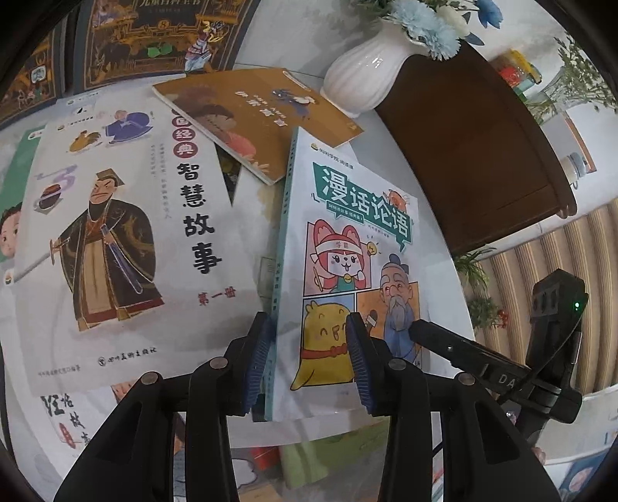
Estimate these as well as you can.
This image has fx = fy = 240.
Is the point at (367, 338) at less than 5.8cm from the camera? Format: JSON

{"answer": false}

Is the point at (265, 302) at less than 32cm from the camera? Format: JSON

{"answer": true}

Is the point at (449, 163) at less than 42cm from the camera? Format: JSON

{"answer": true}

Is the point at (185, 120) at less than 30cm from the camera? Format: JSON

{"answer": true}

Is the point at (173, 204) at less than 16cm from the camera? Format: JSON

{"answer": true}

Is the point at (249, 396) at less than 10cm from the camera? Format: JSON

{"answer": true}

